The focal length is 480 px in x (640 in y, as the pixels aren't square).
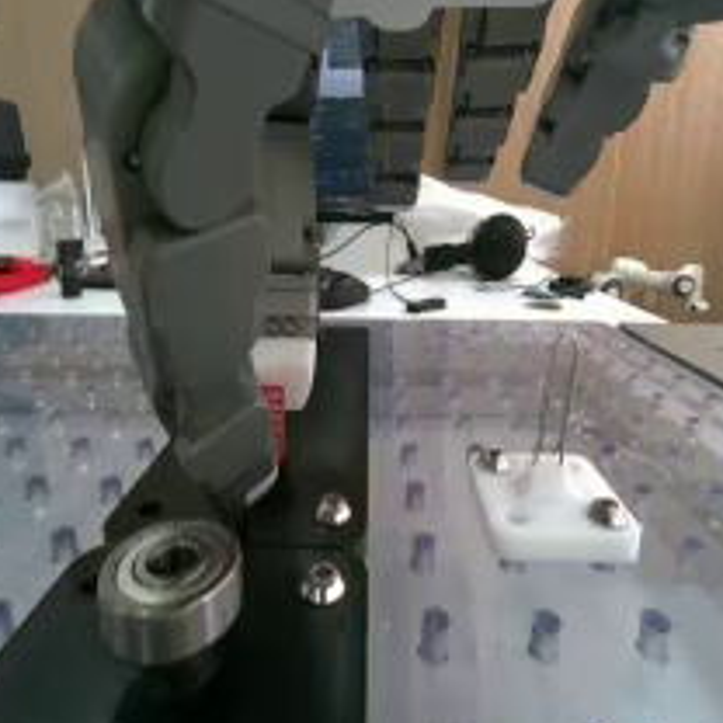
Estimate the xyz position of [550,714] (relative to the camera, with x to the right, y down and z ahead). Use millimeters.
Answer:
(36, 50, 89)

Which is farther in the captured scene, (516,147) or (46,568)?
(516,147)

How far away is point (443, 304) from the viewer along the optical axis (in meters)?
0.719

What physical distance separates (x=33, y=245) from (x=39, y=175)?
182.6cm

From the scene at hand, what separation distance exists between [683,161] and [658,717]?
3.091 m

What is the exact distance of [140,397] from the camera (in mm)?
223

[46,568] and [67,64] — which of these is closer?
[46,568]

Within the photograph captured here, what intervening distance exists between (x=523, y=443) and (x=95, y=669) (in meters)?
0.148

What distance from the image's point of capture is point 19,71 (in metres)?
2.582

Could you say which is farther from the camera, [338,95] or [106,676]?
[338,95]

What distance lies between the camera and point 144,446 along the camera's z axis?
181 millimetres

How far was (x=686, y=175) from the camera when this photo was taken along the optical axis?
2.540 meters

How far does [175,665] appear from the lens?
0.265 ft

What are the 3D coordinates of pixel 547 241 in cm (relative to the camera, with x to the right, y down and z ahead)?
(41.4, -20.2, 104.9)

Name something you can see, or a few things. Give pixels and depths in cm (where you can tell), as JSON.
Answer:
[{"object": "bent wire", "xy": [561, 391]}, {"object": "flat black plate", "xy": [307, 616], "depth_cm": 9.7}]

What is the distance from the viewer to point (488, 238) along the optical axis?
0.910m

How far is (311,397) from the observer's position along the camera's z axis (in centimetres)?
20.0

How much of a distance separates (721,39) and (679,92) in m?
0.272
